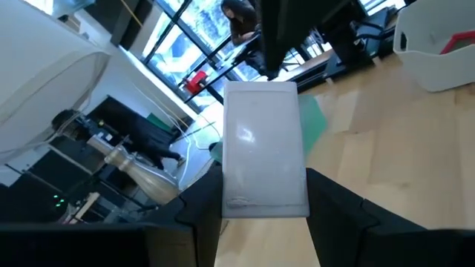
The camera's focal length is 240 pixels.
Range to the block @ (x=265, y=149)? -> 10 cm.
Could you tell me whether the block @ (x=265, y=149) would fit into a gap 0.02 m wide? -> No.
